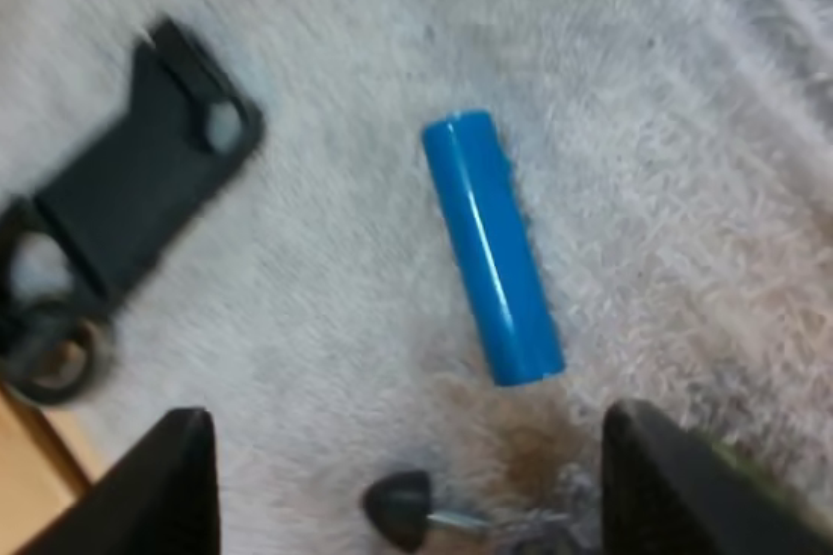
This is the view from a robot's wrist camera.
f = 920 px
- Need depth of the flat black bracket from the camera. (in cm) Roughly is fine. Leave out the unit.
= 24
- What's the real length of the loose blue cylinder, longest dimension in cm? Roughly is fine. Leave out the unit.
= 6
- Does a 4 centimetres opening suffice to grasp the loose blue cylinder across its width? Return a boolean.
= true
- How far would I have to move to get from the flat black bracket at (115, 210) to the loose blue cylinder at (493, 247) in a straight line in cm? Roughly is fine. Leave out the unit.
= 10
